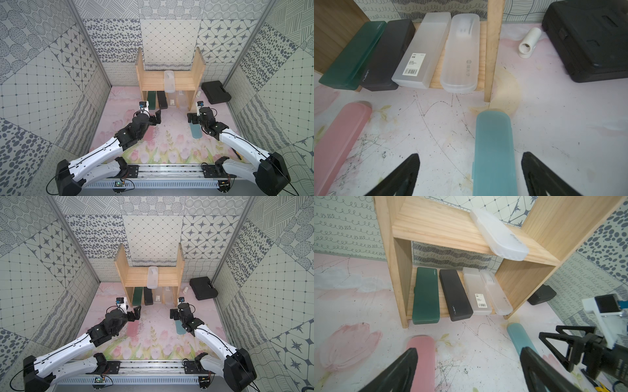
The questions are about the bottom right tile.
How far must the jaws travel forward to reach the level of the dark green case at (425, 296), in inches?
8.7 in.
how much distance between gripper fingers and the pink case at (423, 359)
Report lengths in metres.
0.256 m.
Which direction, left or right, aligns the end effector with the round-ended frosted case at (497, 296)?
Right.
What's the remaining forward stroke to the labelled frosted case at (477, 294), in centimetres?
28.4 cm.
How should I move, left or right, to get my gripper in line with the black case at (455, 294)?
Left.
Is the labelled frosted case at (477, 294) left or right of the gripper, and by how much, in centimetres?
Right: 3.0 cm.
